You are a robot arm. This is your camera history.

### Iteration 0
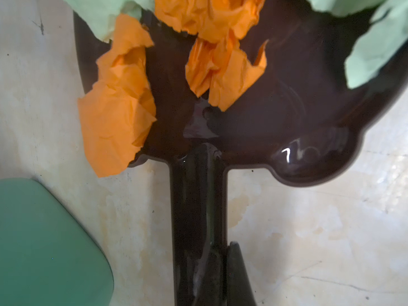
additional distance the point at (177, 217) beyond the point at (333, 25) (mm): 29
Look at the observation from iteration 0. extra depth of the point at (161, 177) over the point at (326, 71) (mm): 78
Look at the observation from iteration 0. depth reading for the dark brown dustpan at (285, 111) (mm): 77

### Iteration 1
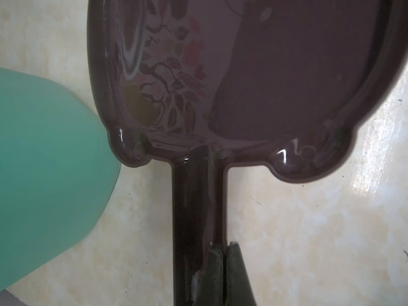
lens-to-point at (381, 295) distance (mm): 155
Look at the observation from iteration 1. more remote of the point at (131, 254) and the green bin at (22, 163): point at (131, 254)
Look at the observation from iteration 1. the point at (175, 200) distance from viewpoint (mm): 96

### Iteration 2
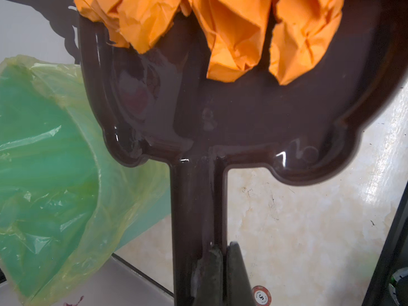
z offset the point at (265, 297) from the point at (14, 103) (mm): 98

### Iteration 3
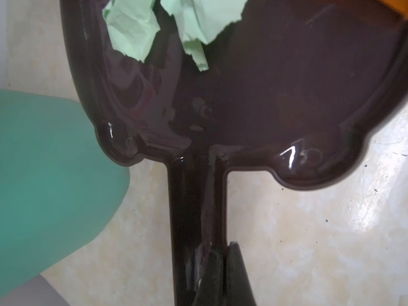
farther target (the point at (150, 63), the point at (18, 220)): point at (18, 220)
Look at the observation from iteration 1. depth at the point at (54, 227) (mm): 206
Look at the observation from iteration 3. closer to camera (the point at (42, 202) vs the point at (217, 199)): point at (217, 199)
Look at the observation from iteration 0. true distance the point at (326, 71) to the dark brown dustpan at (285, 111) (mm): 21
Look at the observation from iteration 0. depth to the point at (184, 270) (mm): 97
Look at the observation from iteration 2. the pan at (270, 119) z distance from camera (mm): 83
